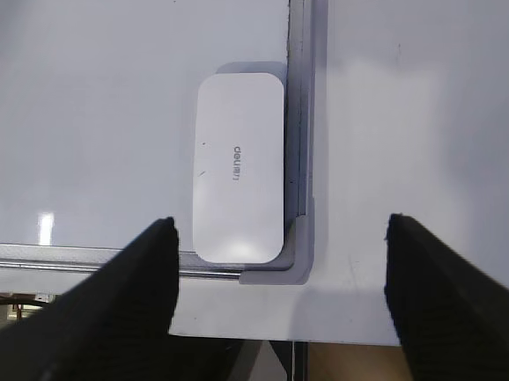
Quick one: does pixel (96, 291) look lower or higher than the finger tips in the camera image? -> Lower
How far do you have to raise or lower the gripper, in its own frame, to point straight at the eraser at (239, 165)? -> Down: 54 mm
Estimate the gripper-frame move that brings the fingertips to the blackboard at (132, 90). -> Left: 111 mm, down: 22 mm and forward: 235 mm
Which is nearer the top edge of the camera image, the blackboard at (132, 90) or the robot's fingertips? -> The blackboard at (132, 90)
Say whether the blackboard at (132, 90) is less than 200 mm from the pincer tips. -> No
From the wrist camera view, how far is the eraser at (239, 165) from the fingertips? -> 172 mm
